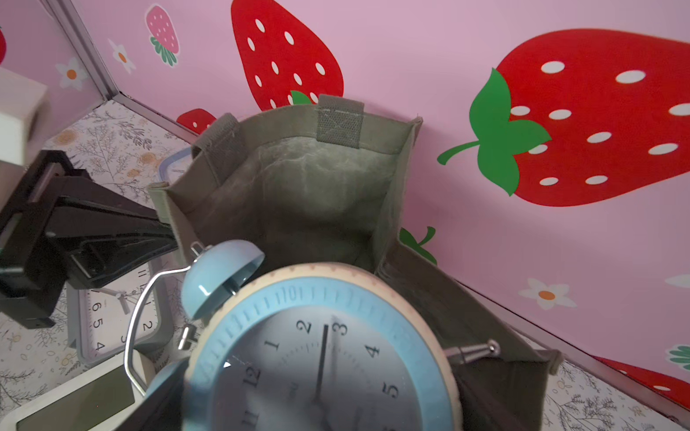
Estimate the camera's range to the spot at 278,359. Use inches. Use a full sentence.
Along the camera's viewing axis, the spot at 278,359 is 3 in out.
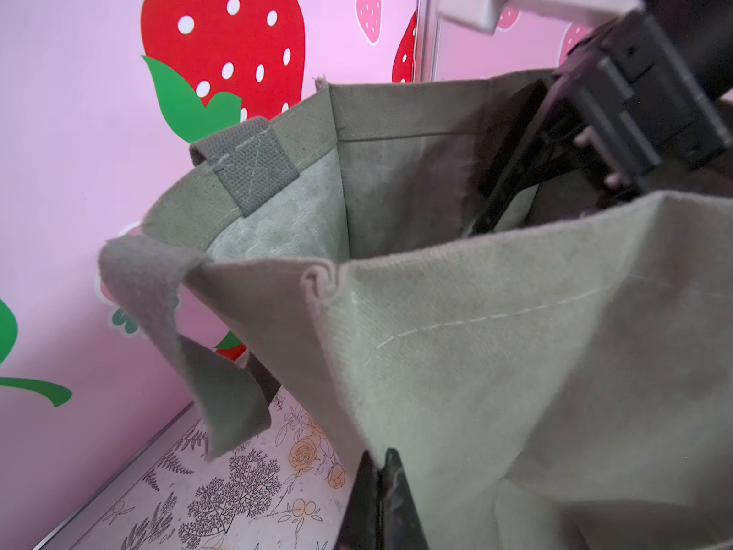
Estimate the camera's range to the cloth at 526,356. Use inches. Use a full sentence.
Along the camera's viewing axis, the cloth at 526,356 is 4 in out.
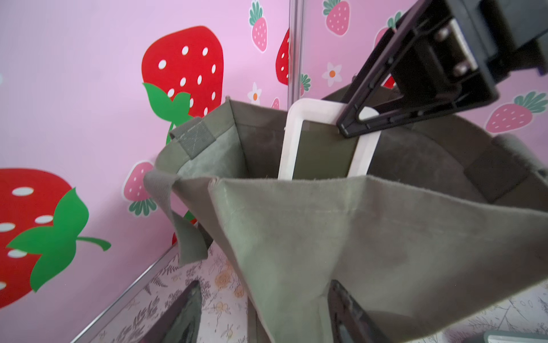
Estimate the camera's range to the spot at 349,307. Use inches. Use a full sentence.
Along the camera's viewing axis, the spot at 349,307 is 3 in out.
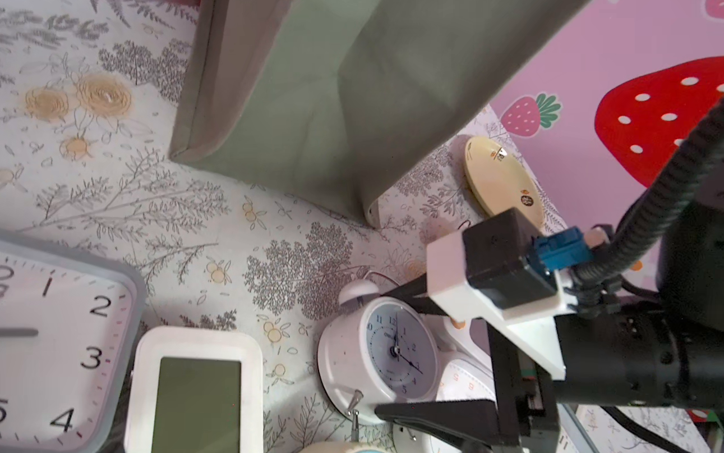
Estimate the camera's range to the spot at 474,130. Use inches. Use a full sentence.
Along the camera's viewing axis, the spot at 474,130 is 24 in out.
